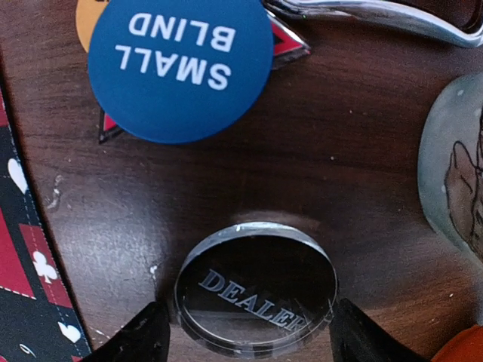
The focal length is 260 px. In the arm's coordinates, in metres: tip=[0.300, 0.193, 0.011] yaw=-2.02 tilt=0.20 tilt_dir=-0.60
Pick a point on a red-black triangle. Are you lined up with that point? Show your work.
Red-black triangle: pixel (287, 41)
Going straight down, the gripper lands at: (249, 316)
Error right in the picture ≈ 0.011 m
Error up in the picture ≈ 0.096 m
Picture right, in the arm's axes = (cos(yaw), sin(yaw)) = (cos(-2.02), sin(-2.02)) = (-0.434, -0.901)
Picture up, in the arm's axes = (-sin(yaw), cos(yaw)) = (0.901, -0.434)
Move = error right * picture right + error up * picture up = 0.011 * (-0.434, -0.901) + 0.096 * (0.901, -0.434) = (0.082, -0.052) m
New position = tip + move = (0.300, 0.193) + (0.082, -0.052) = (0.382, 0.141) m
Length of the move = sqrt(0.082^2 + (-0.052)^2) = 0.097 m
Lined up (within 0.02 m)? 0.097 >= 0.02, so no
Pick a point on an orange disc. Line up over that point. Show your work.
Orange disc: pixel (89, 18)
Going straight down, the gripper lands at: (249, 316)
Error right in the picture ≈ -0.045 m
Error up in the picture ≈ 0.108 m
Picture right, in the arm's axes = (cos(yaw), sin(yaw)) = (cos(-2.02), sin(-2.02)) = (-0.434, -0.901)
Picture up, in the arm's axes = (-sin(yaw), cos(yaw)) = (0.901, -0.434)
Move = error right * picture right + error up * picture up = -0.045 * (-0.434, -0.901) + 0.108 * (0.901, -0.434) = (0.117, -0.006) m
New position = tip + move = (0.300, 0.193) + (0.117, -0.006) = (0.417, 0.187) m
Length of the move = sqrt(0.117^2 + (-0.006)^2) = 0.117 m
Already lined up (within 0.02 m)? 0.117 >= 0.02, so no
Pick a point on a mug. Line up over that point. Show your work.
Mug: pixel (453, 173)
Going straight down, the gripper lands at: (249, 316)
Error right in the picture ≈ 0.063 m
Error up in the picture ≈ 0.060 m
Picture right, in the arm's axes = (cos(yaw), sin(yaw)) = (cos(-2.02), sin(-2.02)) = (-0.434, -0.901)
Picture up, in the arm's axes = (-sin(yaw), cos(yaw)) = (0.901, -0.434)
Move = error right * picture right + error up * picture up = 0.063 * (-0.434, -0.901) + 0.060 * (0.901, -0.434) = (0.027, -0.083) m
New position = tip + move = (0.300, 0.193) + (0.027, -0.083) = (0.327, 0.110) m
Length of the move = sqrt(0.027^2 + (-0.083)^2) = 0.087 m
Already lined up (within 0.02 m)? 0.087 >= 0.02, so no
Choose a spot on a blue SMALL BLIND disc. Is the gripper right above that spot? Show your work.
Blue SMALL BLIND disc: pixel (179, 68)
Going straight down, the gripper lands at: (249, 316)
Error right in the picture ≈ -0.017 m
Error up in the picture ≈ 0.087 m
Picture right, in the arm's axes = (cos(yaw), sin(yaw)) = (cos(-2.02), sin(-2.02)) = (-0.434, -0.901)
Picture up, in the arm's axes = (-sin(yaw), cos(yaw)) = (0.901, -0.434)
Move = error right * picture right + error up * picture up = -0.017 * (-0.434, -0.901) + 0.087 * (0.901, -0.434) = (0.086, -0.022) m
New position = tip + move = (0.300, 0.193) + (0.086, -0.022) = (0.386, 0.171) m
Length of the move = sqrt(0.086^2 + (-0.022)^2) = 0.089 m
Lined up (within 0.02 m)? 0.089 >= 0.02, so no
